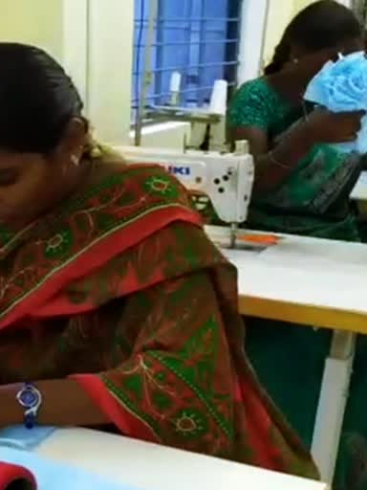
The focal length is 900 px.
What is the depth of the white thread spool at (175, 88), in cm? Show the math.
Edge pixels: (176, 70), (173, 105)
Actual span: about 13.1 cm
Apparent span = sqrt((176 - 173)^2 + (105 - 70)^2) = 35 px
Distance from the camera = focal length * actual span / apparent span = 900 * 13.1 / 35 = 336.9 cm
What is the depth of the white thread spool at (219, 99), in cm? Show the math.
Edge pixels: (219, 79), (217, 113)
Actual span: about 12.7 cm
Apparent span = sqrt((219 - 217)^2 + (113 - 79)^2) = 34 px
Distance from the camera = focal length * actual span / apparent span = 900 * 12.7 / 34 = 336.2 cm
